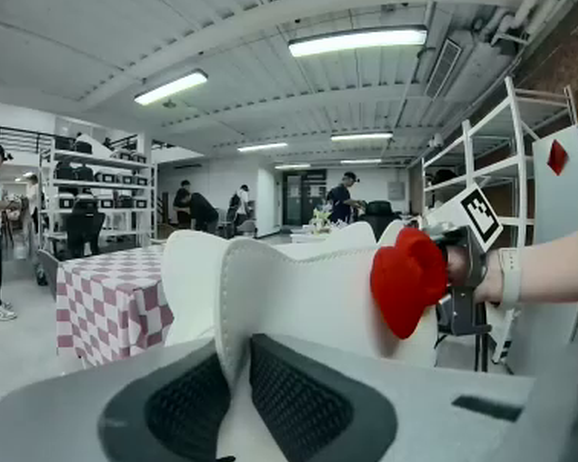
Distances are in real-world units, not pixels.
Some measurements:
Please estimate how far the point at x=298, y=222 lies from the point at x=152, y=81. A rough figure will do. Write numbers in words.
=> Four hundred eighty-three centimetres.
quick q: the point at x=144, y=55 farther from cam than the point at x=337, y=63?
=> No.
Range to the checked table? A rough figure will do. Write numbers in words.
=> Sixty-five centimetres.
